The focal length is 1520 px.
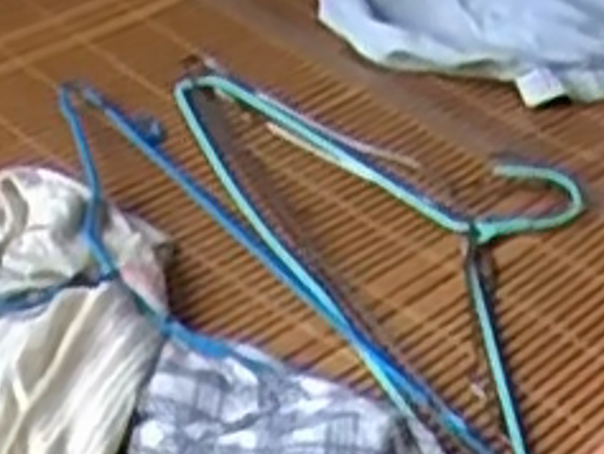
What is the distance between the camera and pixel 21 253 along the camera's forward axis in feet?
2.62

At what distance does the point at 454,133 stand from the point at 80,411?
374mm

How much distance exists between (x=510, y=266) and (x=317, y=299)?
0.12 m

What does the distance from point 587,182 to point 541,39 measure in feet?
0.49

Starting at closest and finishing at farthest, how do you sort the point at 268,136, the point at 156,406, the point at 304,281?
the point at 156,406, the point at 304,281, the point at 268,136

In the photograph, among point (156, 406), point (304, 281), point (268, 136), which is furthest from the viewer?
point (268, 136)

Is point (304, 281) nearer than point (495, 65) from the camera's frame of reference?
Yes

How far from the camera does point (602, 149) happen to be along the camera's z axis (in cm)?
101.9

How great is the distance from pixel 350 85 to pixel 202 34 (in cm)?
10.8

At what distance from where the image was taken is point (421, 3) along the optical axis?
43.89 inches

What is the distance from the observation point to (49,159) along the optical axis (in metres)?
0.92

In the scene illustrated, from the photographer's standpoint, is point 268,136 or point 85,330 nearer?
point 85,330

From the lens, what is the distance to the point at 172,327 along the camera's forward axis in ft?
2.59

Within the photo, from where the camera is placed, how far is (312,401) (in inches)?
29.27

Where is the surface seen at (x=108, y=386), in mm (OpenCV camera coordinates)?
(-93, 77, 734)

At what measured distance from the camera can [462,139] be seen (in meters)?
0.99

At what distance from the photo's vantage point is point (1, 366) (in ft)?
2.42

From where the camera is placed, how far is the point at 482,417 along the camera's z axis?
2.672ft

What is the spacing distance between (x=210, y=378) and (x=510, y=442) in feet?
0.54

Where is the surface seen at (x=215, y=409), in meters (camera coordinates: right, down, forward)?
(-0.042, 0.087, 0.738)

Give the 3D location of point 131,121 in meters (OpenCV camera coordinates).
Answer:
(-0.109, -0.067, 0.962)

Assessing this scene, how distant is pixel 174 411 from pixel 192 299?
4.82 inches
